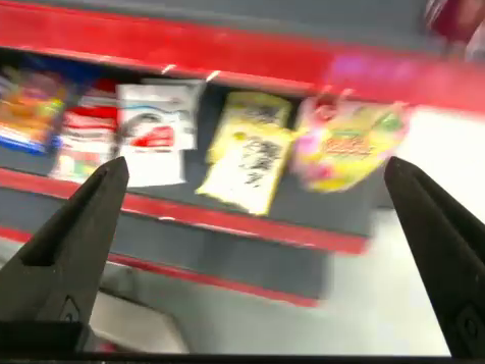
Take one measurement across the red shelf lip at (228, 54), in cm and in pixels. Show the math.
True size ~ 4.2 cm
Edges: (225, 81), (232, 29)
Size in pixels = sqrt((232 - 225)**2 + (81 - 29)**2) = 52 px
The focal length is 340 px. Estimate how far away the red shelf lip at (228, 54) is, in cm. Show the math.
Depth = focal length * true size / size in pixels = 340 * 4.2 / 52 = 27.5 cm
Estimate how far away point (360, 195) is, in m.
0.662
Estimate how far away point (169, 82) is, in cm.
71.7
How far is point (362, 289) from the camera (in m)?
1.038
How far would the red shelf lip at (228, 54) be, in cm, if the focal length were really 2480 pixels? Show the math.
Depth = focal length * true size / size in pixels = 2480 * 4.2 / 52 = 200.3 cm
